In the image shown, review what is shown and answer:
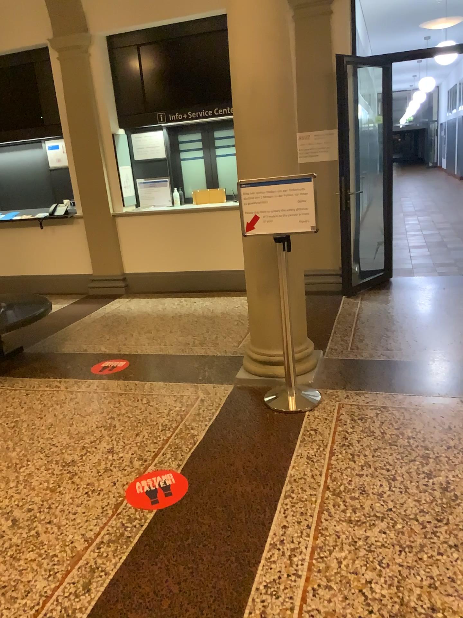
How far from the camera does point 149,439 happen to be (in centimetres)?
289

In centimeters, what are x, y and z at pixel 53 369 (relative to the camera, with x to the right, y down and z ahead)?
(-141, 53, 409)

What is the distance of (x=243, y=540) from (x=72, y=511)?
819 millimetres

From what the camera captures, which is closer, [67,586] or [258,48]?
[67,586]

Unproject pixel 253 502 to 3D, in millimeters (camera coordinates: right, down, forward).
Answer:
(101, 887, 2275)

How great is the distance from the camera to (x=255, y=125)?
307 cm

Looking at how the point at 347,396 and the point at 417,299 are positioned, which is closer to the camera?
the point at 347,396

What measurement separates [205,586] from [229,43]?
281cm

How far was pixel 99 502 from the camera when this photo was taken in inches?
93.6

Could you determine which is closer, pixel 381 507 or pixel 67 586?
pixel 67 586

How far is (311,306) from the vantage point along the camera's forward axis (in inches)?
195

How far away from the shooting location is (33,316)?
4.16m

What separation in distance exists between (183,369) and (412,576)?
2312 millimetres

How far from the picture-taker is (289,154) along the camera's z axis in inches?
122

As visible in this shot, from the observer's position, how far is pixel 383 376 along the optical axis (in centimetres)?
340

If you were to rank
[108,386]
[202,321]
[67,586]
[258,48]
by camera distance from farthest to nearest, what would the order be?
[202,321]
[108,386]
[258,48]
[67,586]

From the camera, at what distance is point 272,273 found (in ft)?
10.7

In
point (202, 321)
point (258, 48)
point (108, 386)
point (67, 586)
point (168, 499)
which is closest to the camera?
point (67, 586)

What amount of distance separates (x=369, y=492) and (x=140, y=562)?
1019 mm

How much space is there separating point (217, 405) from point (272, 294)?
790mm

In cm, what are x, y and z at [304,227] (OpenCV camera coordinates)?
(41, -42, 285)

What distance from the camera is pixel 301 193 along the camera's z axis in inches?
111

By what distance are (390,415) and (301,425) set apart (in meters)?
0.51
